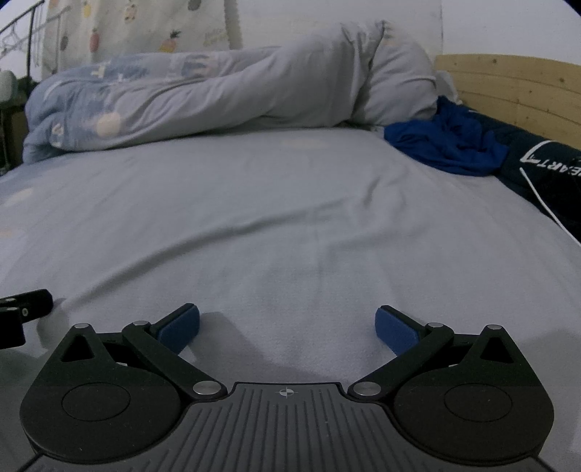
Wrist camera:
(1) Would pixel (x=368, y=15) be more than 50 cm from the camera in this shot? Return JSON.
Solution: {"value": true}
(2) How far off is pixel (x=302, y=137) from whoever took this picture in cm? Return JSON.
Solution: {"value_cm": 60.6}
(3) How far would I have to move to get from pixel (x=243, y=165) to pixel (x=108, y=438) in a straight line in cm? Return JSON.
Solution: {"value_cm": 40.7}
(4) is pixel (x=397, y=222) nearer to camera compared to pixel (x=309, y=18)
Return JSON.
Solution: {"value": true}
(5) Need depth of pixel (x=243, y=165) from the camera. (in cm) Return JSON.
Solution: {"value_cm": 40.8}
(6) how much deeper in the frame is pixel (x=475, y=185) than pixel (x=108, y=438)
(in cm) Return JSON.
Solution: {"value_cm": 36.5}
